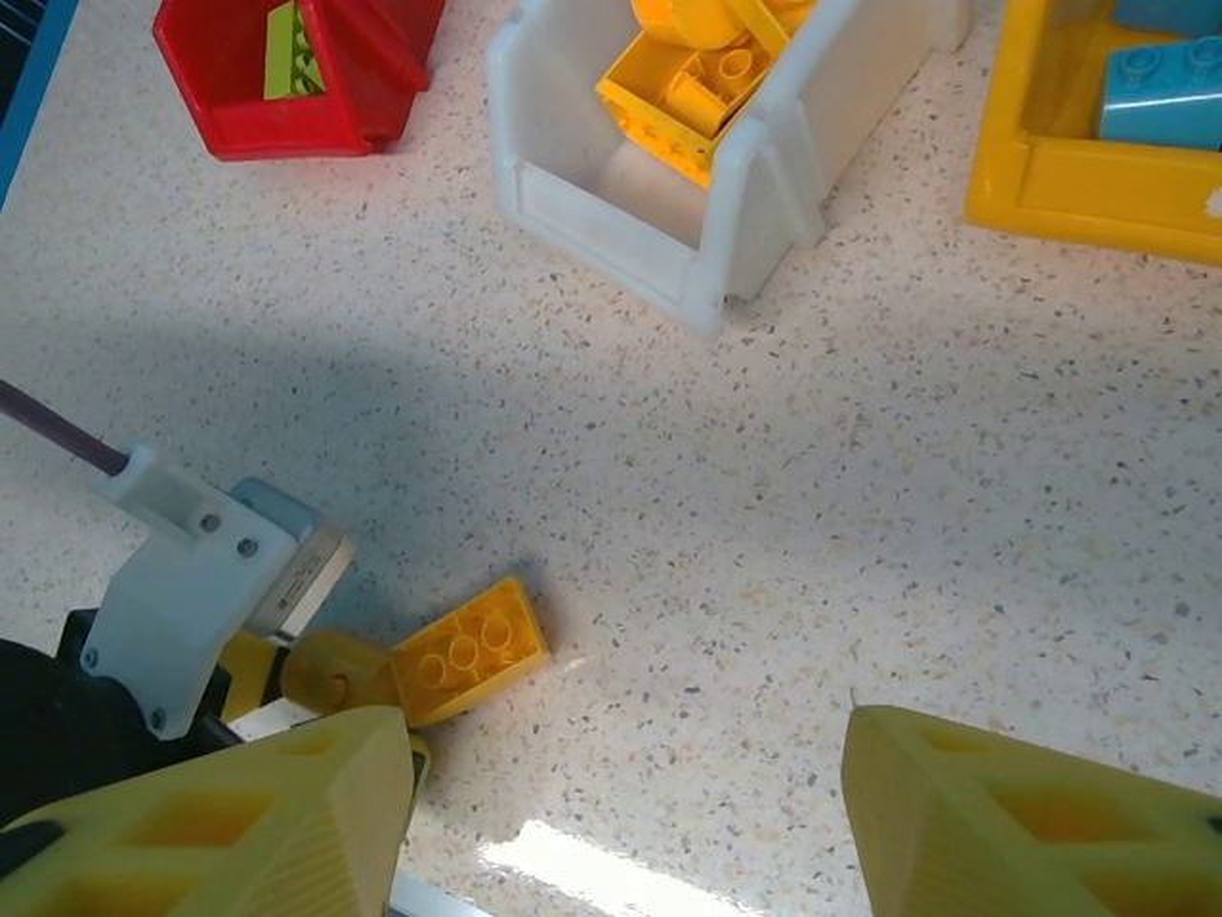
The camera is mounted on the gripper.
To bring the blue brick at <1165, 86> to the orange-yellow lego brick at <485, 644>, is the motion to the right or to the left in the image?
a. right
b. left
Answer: b
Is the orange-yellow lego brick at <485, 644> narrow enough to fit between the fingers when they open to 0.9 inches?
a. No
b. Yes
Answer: a
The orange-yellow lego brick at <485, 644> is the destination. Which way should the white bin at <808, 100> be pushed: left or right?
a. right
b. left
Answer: b
